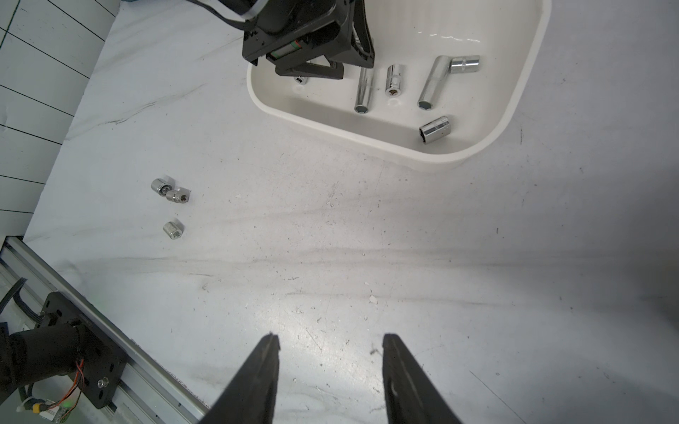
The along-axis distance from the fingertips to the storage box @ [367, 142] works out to 13.7 centimetres.
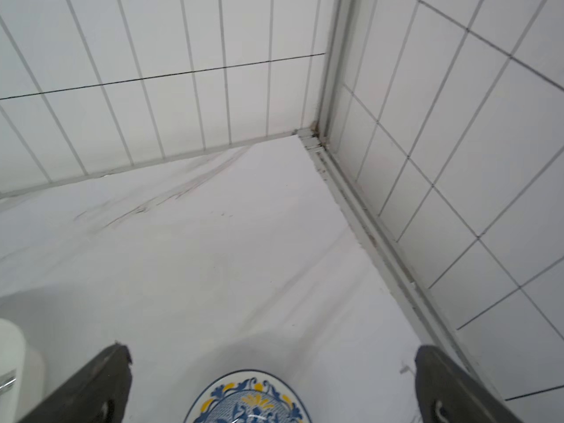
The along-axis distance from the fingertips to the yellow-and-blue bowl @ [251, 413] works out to 10.2 centimetres.
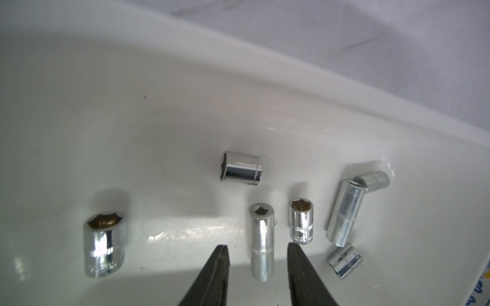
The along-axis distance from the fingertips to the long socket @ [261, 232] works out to 1.7 centimetres.
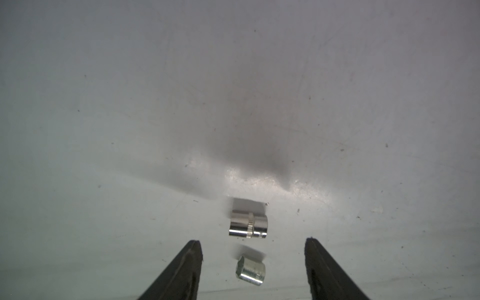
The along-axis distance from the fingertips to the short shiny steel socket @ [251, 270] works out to 1.7 centimetres.
